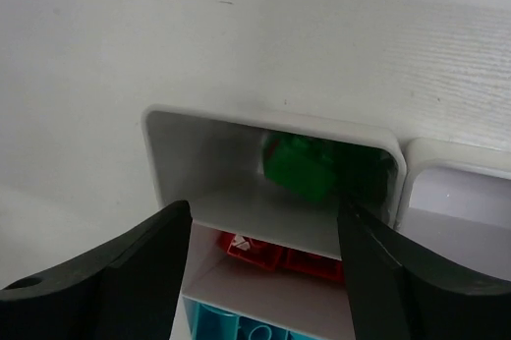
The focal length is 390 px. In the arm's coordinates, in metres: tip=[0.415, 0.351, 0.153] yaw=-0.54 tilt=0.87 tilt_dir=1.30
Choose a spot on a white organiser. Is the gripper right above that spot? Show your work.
White organiser: at (505, 213)
Spot straight below the gripper: (302, 187)
Error right in the picture: about 0.110 m
Error up in the picture: about -0.020 m
Picture right, in the arm's axes = (cos(yaw), sin(yaw)) = (cos(-0.54), sin(-0.54)) = (0.858, -0.514)
Picture up, in the arm's axes = (-sin(yaw), cos(yaw)) = (0.514, 0.858)
Move = error right * picture right + error up * picture up = 0.110 * (0.858, -0.514) + (-0.020) * (0.514, 0.858) = (0.084, -0.074) m
Target = tip + move = (0.415, 0.351) + (0.084, -0.074) = (0.499, 0.277) m
Length of the move = sqrt(0.084^2 + (-0.074)^2) = 0.112 m
Lined up (within 0.02 m)? 0.112 >= 0.02, so no
